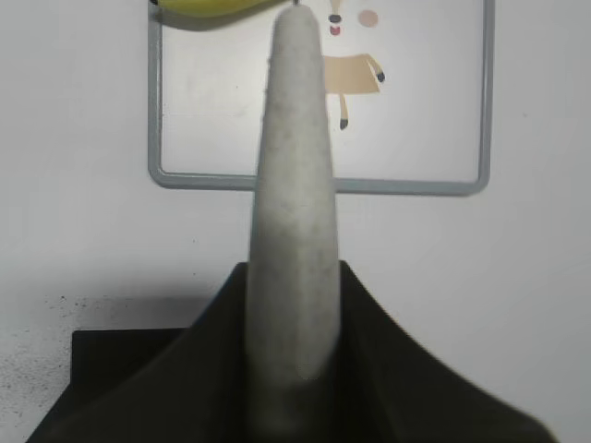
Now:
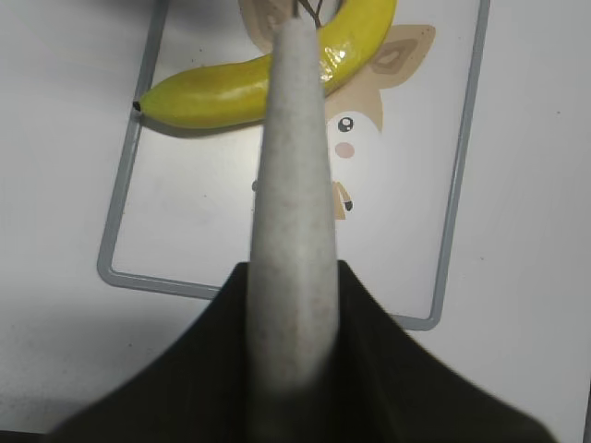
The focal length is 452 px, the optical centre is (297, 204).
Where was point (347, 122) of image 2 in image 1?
out of view
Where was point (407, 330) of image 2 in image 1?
[456, 196]
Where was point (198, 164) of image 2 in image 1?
[224, 56]
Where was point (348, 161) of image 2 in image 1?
[374, 30]
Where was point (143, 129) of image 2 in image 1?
[164, 27]
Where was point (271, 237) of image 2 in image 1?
moved
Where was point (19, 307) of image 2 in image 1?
[84, 217]
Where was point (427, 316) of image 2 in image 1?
[475, 178]
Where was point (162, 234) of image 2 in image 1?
[203, 131]
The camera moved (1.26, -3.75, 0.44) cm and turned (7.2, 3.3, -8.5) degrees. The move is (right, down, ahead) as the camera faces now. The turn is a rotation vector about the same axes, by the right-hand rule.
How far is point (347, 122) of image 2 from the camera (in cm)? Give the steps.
Match in image 1: out of view, so can't triangulate
Depth ~ 30.2 cm
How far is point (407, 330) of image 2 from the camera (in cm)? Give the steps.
Match in image 1: (456, 196)
Lens distortion: small
With the camera's turn undone = (456, 196) rotated by (-7.2, -3.3, 8.5) degrees = (424, 274)
Parallax in y = 274 - 330 = -56 px
Pixels from centre = 274 - 204 = 70 px
Depth = (focal length * move down - pixels from centre * move ahead) / parallax = (452 * (-3.75) - 70 * 0.44) / (-56) = (-1695 - 30.8) / (-56) = -1725.8 / (-56) = 30.8 cm
